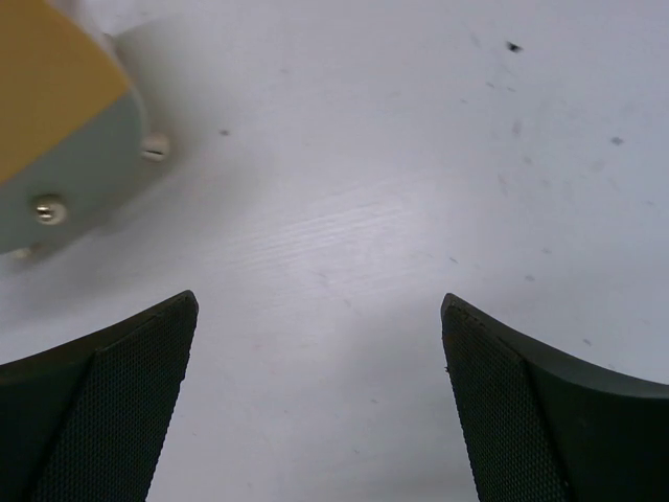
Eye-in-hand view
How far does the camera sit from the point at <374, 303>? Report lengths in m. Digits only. 0.298
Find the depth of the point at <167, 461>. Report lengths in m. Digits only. 0.312
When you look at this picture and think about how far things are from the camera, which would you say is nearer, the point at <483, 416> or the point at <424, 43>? point at <483, 416>
